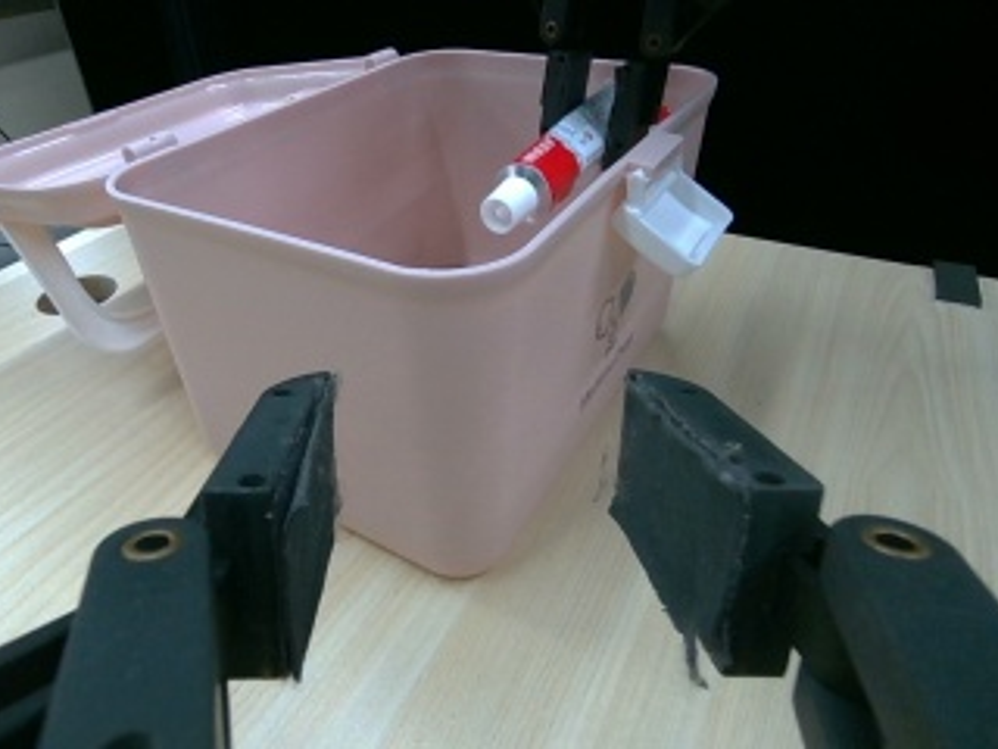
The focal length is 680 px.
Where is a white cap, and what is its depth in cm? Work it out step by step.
Location: (509, 207)
Endpoints: (488, 227), (530, 185)
Apparent size = √((530 − 488)² + (227 − 185)²) = 59 px
Actual size ≈ 1.9 cm
Depth = focal length × actual size / apparent size = 680 × 1.9 / 59 = 21.9 cm
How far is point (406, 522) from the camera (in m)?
0.232
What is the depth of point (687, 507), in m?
0.082
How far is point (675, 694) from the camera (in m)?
0.207
